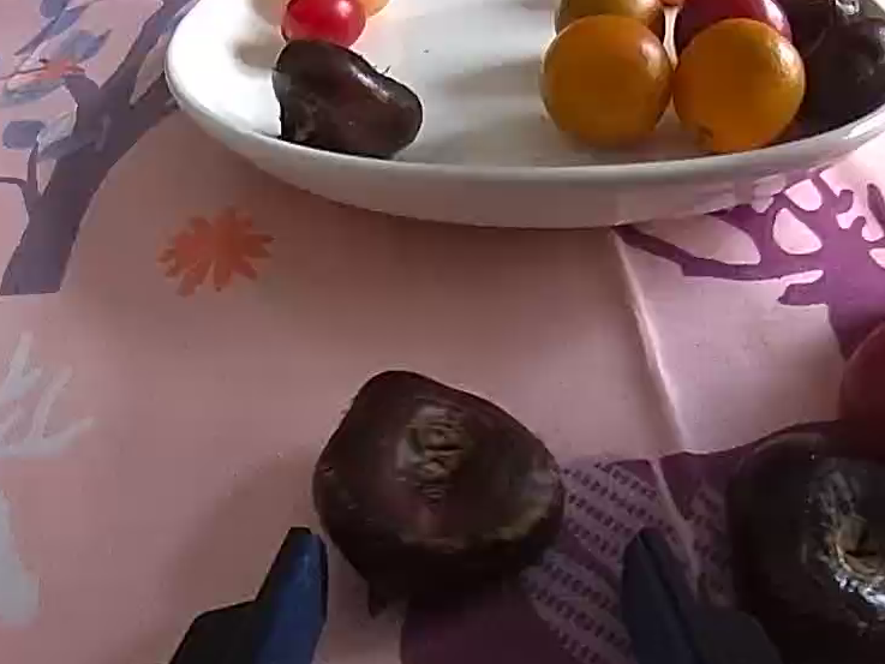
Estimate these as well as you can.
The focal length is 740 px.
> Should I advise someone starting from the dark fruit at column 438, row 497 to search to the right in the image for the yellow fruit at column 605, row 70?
Yes.
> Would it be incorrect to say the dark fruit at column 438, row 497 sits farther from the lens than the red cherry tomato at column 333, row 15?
Yes.
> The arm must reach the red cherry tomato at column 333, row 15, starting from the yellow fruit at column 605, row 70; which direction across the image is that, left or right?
Left.
